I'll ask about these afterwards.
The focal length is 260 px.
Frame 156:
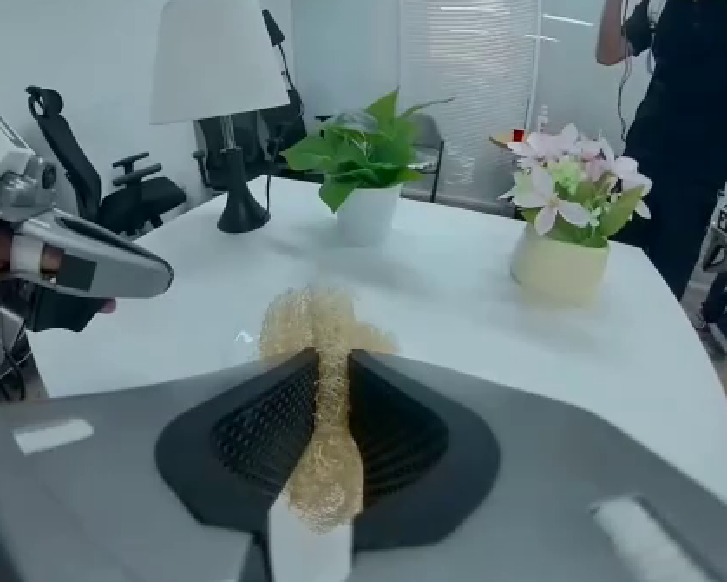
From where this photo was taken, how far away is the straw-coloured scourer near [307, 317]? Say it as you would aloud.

thirteen centimetres

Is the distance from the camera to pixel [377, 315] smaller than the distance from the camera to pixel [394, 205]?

yes

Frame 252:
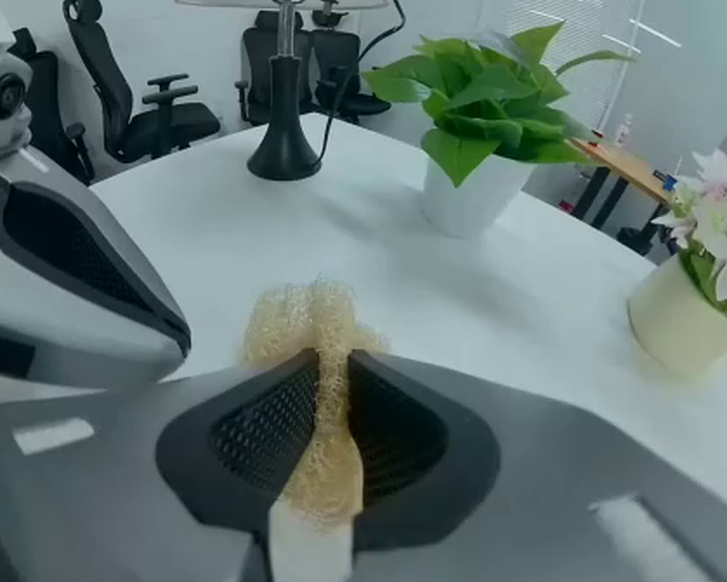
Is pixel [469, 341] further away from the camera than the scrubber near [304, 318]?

yes

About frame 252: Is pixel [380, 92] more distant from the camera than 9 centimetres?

yes

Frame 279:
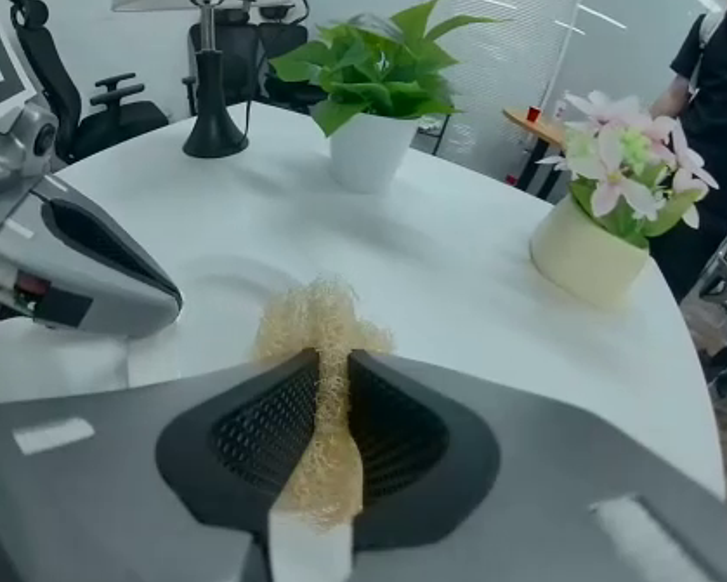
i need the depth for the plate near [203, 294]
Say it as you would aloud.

seventeen centimetres

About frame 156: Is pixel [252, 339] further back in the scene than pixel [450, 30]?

no

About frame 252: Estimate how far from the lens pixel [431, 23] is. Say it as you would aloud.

one hundred thirty-four centimetres

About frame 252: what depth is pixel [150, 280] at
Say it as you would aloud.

nine centimetres

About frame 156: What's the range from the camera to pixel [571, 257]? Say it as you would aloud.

twenty-seven centimetres

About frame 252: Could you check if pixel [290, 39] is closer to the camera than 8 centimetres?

no

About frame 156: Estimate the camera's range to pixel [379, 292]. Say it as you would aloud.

thirty-one centimetres

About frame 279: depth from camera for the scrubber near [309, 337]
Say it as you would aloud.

twelve centimetres

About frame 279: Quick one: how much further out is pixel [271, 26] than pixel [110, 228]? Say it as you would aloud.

one hundred twenty-one centimetres

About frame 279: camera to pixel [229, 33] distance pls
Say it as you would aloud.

one hundred eleven centimetres

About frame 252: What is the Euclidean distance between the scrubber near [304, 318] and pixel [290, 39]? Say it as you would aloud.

twenty-seven centimetres

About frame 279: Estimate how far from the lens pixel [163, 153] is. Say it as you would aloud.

twenty-seven centimetres

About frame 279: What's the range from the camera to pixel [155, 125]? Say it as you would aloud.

eighty-four centimetres

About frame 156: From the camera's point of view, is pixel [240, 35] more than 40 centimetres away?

no

